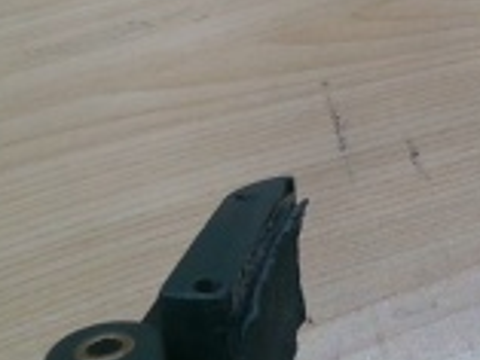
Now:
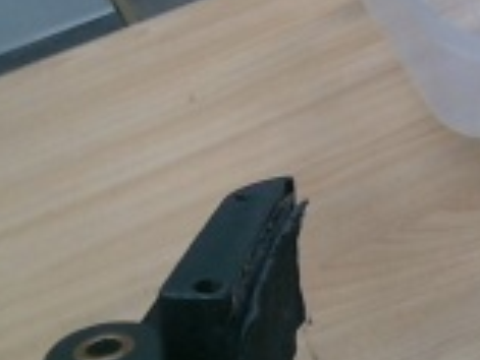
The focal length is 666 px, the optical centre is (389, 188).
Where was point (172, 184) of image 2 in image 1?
out of view
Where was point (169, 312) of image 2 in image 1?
on the gripper
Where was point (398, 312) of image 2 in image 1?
[446, 76]
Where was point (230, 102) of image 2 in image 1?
out of view
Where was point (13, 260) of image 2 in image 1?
out of view
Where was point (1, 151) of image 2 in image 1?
out of view
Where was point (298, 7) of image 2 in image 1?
out of view
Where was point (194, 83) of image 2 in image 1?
out of view
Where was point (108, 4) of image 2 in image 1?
out of view
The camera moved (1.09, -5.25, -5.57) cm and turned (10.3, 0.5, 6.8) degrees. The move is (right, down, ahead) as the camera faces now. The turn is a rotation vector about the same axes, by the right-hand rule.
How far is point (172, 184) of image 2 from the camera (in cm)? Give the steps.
Same point in image 1: out of view, so can't triangulate
Estimated depth ~ 34.8 cm
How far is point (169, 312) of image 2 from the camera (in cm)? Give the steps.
Same point in image 1: it moves with the camera, so can't triangulate
Estimated depth ~ 7.2 cm
